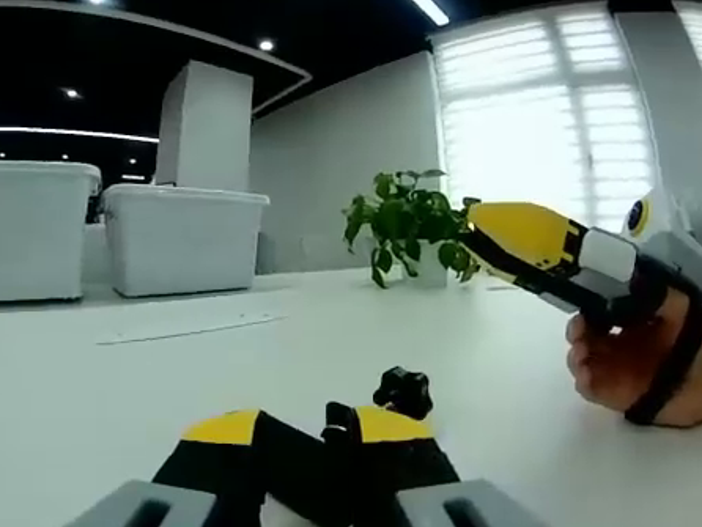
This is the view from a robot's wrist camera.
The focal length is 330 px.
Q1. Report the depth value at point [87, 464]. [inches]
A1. 4.6

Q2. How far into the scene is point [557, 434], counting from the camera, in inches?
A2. 6.8

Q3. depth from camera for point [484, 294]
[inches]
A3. 30.4

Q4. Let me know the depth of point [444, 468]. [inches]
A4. 2.8

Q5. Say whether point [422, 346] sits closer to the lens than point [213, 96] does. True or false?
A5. True

